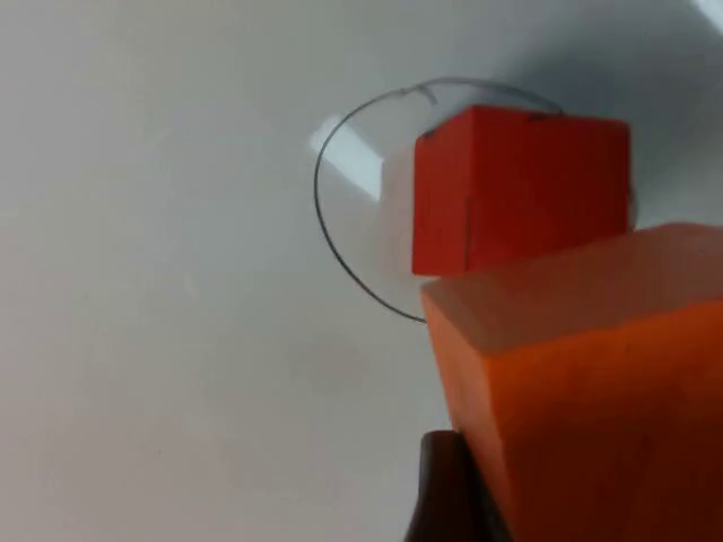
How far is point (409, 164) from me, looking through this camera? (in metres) 0.238
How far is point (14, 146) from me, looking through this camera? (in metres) 0.213
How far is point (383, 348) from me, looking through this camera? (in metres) 0.235
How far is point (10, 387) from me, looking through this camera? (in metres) 0.211
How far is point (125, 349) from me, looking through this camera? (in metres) 0.218
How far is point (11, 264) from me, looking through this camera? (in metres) 0.212
